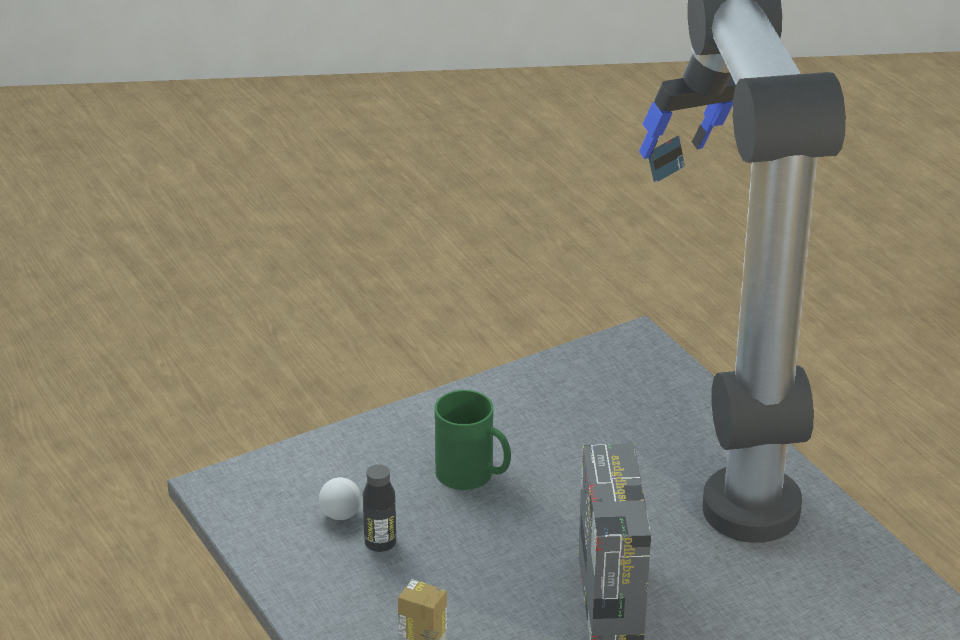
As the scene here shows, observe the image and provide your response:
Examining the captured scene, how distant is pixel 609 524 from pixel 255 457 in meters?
0.616

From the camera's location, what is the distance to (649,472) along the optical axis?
284.7cm

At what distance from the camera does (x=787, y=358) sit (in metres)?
2.596

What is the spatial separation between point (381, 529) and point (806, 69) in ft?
9.382

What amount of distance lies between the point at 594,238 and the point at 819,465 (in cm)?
88.6

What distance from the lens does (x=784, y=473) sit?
9.158 ft

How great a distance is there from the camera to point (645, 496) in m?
2.805

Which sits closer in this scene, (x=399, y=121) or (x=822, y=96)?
(x=822, y=96)

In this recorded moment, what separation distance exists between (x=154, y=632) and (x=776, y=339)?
144.4 centimetres

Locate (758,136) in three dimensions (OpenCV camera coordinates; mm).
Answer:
(323, -213, 2394)

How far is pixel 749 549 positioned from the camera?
271.7cm

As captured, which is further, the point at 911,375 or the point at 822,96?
the point at 911,375

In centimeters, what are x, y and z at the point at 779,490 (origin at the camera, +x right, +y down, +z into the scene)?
(39.6, 22.6, 272.8)

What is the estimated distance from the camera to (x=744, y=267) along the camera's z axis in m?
2.554

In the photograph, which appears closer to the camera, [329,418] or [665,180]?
[329,418]

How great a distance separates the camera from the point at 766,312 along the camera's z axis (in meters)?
2.552

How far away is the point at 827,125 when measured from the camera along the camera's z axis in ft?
7.882
